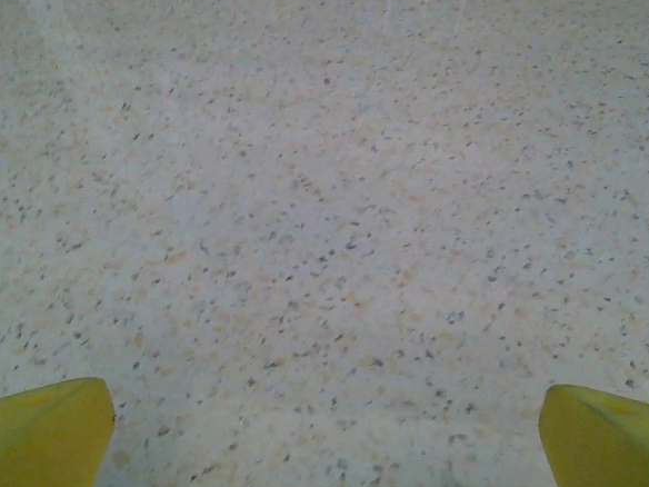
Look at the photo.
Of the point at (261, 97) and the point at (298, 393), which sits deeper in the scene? The point at (261, 97).
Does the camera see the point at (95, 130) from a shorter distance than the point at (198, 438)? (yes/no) No.
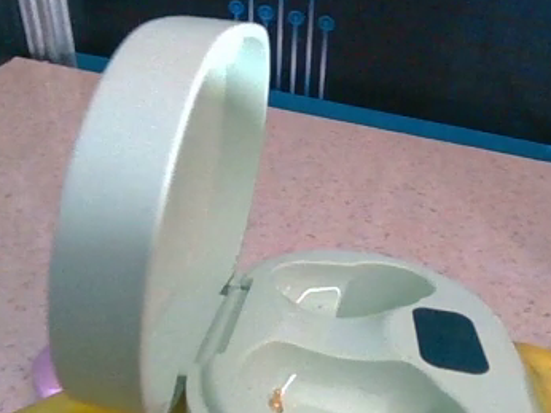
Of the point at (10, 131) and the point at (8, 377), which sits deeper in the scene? The point at (10, 131).
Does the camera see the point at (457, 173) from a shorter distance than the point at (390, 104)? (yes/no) Yes.
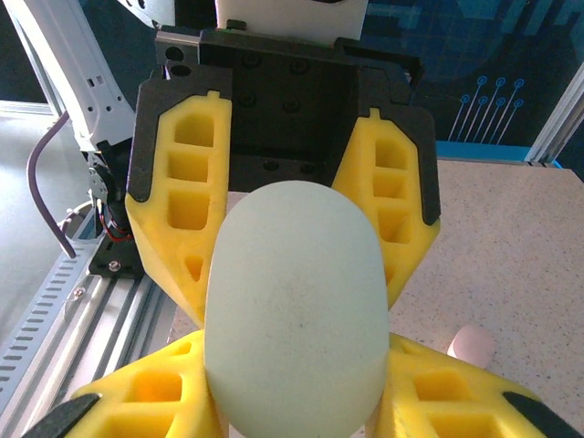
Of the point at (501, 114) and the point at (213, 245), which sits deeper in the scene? The point at (501, 114).
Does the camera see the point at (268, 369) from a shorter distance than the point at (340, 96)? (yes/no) Yes.
